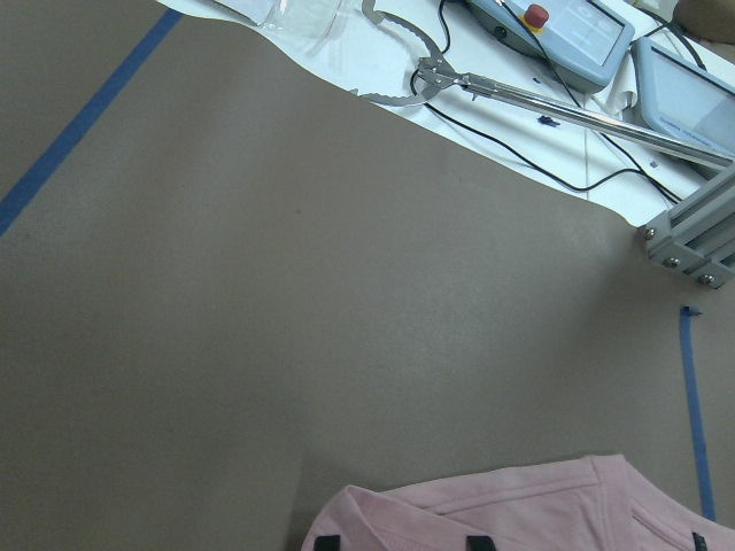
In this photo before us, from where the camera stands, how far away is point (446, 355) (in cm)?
29.2

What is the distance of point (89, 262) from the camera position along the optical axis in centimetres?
24.5

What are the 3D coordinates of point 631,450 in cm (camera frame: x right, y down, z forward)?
(15.0, 9.8, 30.5)

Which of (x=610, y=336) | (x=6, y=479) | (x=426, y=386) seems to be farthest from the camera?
(x=610, y=336)

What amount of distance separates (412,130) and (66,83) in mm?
214

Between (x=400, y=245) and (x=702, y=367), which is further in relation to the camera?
(x=702, y=367)

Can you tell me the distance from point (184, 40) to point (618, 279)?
0.332m

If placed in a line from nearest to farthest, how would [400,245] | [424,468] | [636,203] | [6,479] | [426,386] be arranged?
[6,479] < [424,468] < [426,386] < [400,245] < [636,203]

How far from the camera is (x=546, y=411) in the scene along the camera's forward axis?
0.297 metres

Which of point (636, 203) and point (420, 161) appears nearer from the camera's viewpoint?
point (420, 161)

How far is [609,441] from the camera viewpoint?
11.91 inches

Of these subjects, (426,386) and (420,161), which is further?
(420,161)

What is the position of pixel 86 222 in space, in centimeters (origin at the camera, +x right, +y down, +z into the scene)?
(-13.4, -2.7, 25.5)

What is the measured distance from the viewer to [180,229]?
271mm

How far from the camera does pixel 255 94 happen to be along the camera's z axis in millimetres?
338

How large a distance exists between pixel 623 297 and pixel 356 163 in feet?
0.671

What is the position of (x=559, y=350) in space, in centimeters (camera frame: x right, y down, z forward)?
(11.6, 4.4, 32.3)

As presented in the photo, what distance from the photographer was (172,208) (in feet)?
0.903

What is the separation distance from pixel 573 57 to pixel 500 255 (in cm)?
45.7

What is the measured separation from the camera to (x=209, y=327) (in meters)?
0.251

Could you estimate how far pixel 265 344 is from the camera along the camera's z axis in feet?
0.842

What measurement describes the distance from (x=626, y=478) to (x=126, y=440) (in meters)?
0.255

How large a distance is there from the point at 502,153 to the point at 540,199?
0.682 feet
